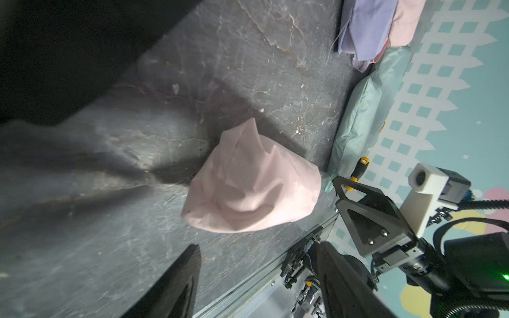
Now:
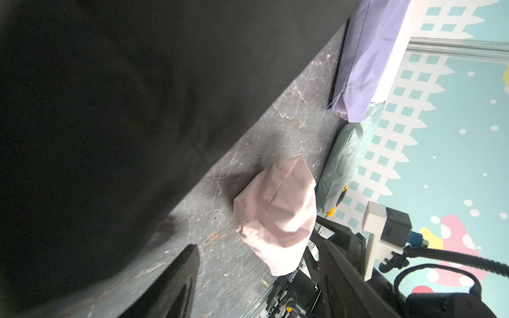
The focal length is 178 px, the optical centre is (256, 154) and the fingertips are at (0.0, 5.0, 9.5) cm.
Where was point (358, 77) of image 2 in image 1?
[367, 1]
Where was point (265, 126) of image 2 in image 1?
[249, 51]
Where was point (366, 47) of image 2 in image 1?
out of view
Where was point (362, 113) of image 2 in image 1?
[374, 48]
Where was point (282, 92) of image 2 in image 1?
[267, 9]
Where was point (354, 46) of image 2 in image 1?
out of view
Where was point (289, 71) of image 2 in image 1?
out of view
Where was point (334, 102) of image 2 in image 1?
[340, 38]
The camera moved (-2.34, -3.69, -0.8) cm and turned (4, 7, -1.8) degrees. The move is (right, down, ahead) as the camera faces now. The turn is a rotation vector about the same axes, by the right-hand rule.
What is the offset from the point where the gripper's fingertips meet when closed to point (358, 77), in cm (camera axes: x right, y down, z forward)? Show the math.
Match in image 1: (367, 1)
Lens distortion: small
With the camera's turn undone = (367, 1) rotated by (-4, -7, 1.8) degrees = (338, 33)
Parallax in y = 33 - 77 = -44 px
Pixels from centre = 33 - 154 = -121 px
Depth = (focal length · move down - pixels from centre · move ahead) / parallax = (178 · (-3.69) - (-121) · (-0.8)) / (-44) = (-656.82 - 96.8) / (-44) = -753.62 / (-44) = 17.1 cm
Right of the camera ≈ 9.7 cm
Down from the camera ≈ -6.9 cm
From the fingertips = (right, down, depth) - fingertips = (9.7, -6.9, 17.1) - (0.0, 5.0, 9.5) = (9.7, -11.9, 7.6) cm
If I closed now, would that point be between the fingertips? no
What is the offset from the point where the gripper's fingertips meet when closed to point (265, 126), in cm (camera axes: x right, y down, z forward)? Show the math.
Match in image 1: (249, 51)
Lens distortion: small
With the camera's turn undone = (249, 51) rotated by (-4, -7, 1.8) degrees = (231, 65)
Parallax in y = 65 - 126 = -61 px
Pixels from centre = 65 - 154 = -89 px
Depth = (focal length · move down - pixels from centre · move ahead) / parallax = (178 · (-3.69) - (-89) · (-0.8)) / (-61) = (-656.82 - 71.2) / (-61) = -728.02 / (-61) = 11.9 cm
Right of the camera ≈ 0.6 cm
Down from the camera ≈ -1.7 cm
From the fingertips = (right, down, depth) - fingertips = (0.6, -1.7, 11.9) - (0.0, 5.0, 9.5) = (0.6, -6.7, 2.4) cm
If I closed now, would that point be between the fingertips? no
